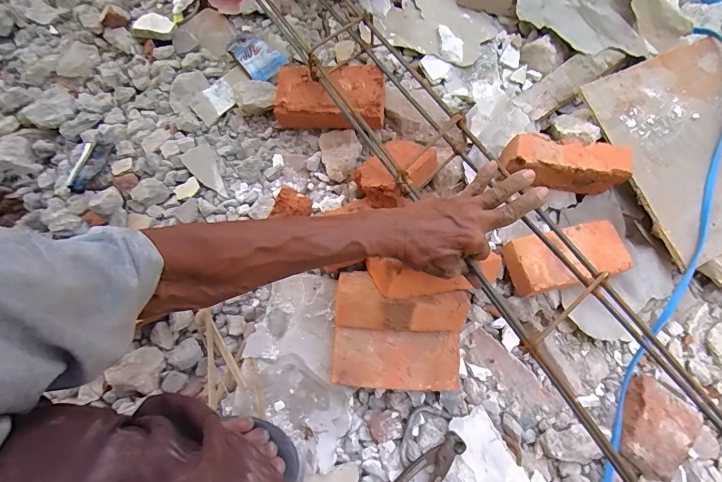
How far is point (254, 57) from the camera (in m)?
0.64
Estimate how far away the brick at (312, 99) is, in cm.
60.4
